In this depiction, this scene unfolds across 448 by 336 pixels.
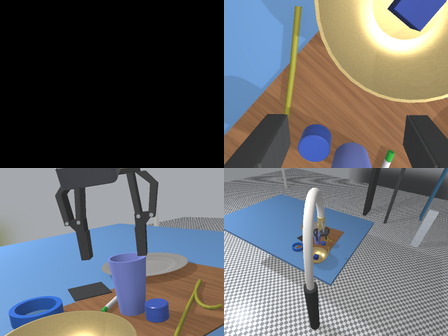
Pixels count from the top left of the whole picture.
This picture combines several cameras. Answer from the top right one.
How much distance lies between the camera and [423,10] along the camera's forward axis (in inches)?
6.82

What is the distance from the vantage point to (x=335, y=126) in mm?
260

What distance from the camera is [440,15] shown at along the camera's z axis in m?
0.203

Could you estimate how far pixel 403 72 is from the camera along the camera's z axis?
210mm

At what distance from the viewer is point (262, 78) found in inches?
9.68

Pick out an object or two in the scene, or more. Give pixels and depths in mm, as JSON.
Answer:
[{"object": "cylinder", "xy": [315, 143], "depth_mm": 239}, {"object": "cube", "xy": [416, 3], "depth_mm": 172}, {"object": "bowl", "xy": [404, 50], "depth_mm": 216}]

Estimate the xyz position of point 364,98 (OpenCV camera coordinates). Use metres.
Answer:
(0.035, 0.018, 0.244)

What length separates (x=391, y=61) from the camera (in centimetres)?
21.4

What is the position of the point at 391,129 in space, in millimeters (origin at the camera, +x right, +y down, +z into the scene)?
(71, 58, 257)

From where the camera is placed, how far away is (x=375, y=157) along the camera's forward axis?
27.4cm

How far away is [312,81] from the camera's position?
0.240 metres
